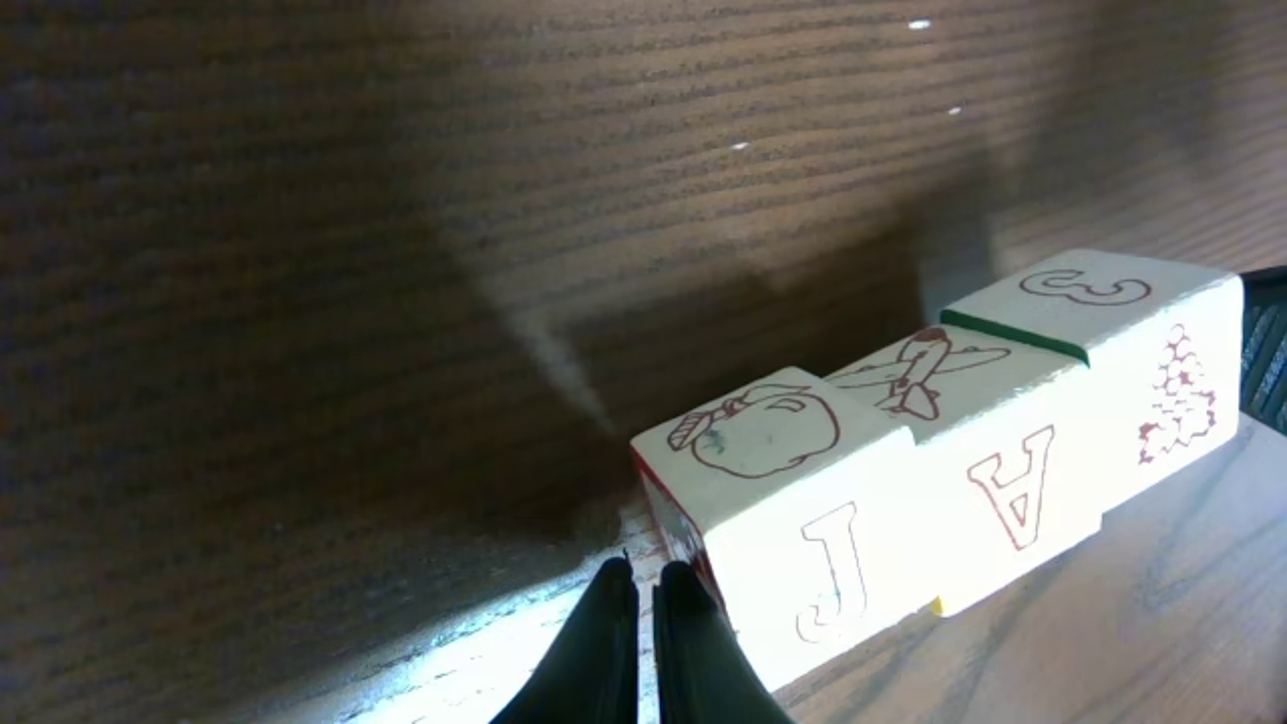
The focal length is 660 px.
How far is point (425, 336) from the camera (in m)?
0.084
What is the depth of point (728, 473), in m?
0.084
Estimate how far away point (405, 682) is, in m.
0.092
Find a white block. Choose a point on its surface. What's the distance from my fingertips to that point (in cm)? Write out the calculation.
Where the fingertips would meet: at (640, 594), depth: about 9.5 cm
White block: at (785, 483), depth: about 7.9 cm
Ahead = object depth - fingertip depth = 7.9 - 9.5 = -1.6 cm
Right of the fingertips: about 1.8 cm
Down from the fingertips: about -1.9 cm
Distance = sqrt(ahead^2 + right^2 + down^2) = sqrt((-1.6)^2 + 1.8^2 + (-1.9)^2) = 3.1 cm
